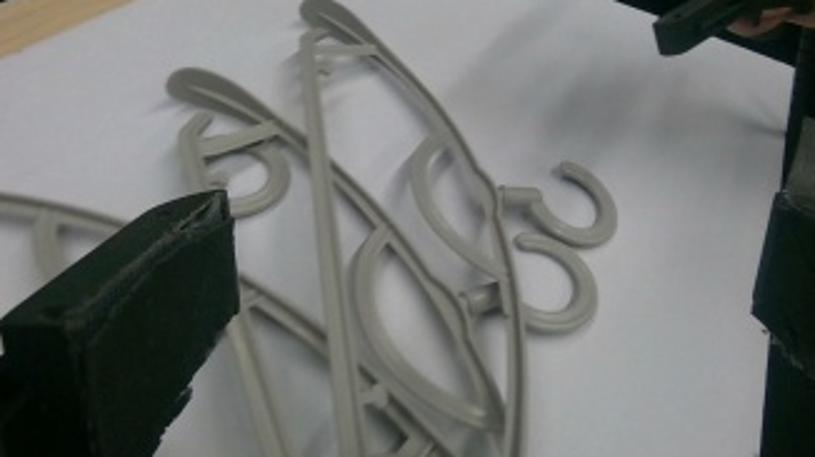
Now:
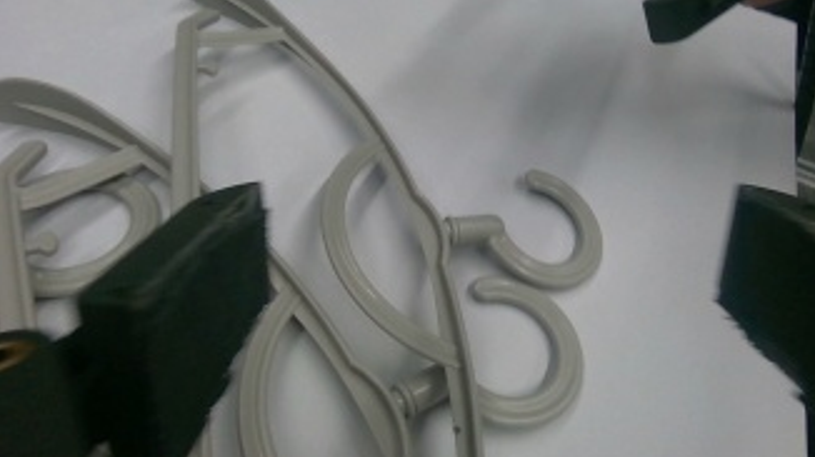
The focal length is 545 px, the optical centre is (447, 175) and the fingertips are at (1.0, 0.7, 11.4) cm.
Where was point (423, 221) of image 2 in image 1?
[483, 187]
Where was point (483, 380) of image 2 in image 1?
[524, 298]
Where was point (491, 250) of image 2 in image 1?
[532, 214]
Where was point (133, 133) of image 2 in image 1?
[271, 112]
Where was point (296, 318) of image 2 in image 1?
[390, 244]
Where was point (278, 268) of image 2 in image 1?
[376, 210]
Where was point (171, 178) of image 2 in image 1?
[305, 143]
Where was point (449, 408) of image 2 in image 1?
[501, 309]
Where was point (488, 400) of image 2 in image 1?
[528, 311]
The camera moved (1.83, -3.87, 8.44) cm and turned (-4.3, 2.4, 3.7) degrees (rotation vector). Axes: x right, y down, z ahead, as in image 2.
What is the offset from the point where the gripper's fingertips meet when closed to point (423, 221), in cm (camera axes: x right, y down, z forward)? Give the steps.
In image 1: (483, 187)
Lens distortion: small
With the camera's turn undone = (483, 187) rotated by (4.3, -2.4, -3.7) degrees = (460, 144)
Parallax in y = 144 − 221 = -77 px
Pixels from centre = 144 − 175 = -31 px
Depth = (focal length × move down − pixels from centre × move ahead) / parallax = (545 × (-3.87) − (-31) × 8.44) / (-77) = (-2109.15 − (-261.64)) / (-77) = -1847.51 / (-77) = 24.0 cm
Right of the camera = (x − centre x) × depth / focal length = (423 − 447) × 24.0 / 545 = -1.1 cm
Down from the camera = (y − centre y) × depth / focal length = (221 − 175) × 24.0 / 545 = 2.0 cm
Offset = (right, down, depth) − fingertips = (-1.1, 2.0, 24.0) − (1.0, 0.7, 11.4) = (-2.1, 1.3, 12.6) cm
Between the fingers? no
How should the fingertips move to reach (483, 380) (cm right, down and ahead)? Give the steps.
In image 1: (524, 298)
Lens distortion: small
With the camera's turn undone = (524, 298) rotated by (4.3, -2.4, -3.7) degrees = (506, 251)
Parallax in y = 251 − 380 = -129 px
Pixels from centre = 251 − 175 = 76 px
Depth = (focal length × move down − pixels from centre × move ahead) / parallax = (545 × (-3.87) − 76 × 8.44) / (-129) = (-2109.15 − 641.44) / (-129) = -2750.59 / (-129) = 21.3 cm
Right of the camera = (x − centre x) × depth / focal length = (483 − 447) × 21.3 / 545 = 1.4 cm
Down from the camera = (y − centre y) × depth / focal length = (380 − 175) × 21.3 / 545 = 8.0 cm
Offset = (right, down, depth) − fingertips = (1.4, 8.0, 21.3) − (1.0, 0.7, 11.4) = (0.4, 7.3, 9.9) cm
Between the fingers? no
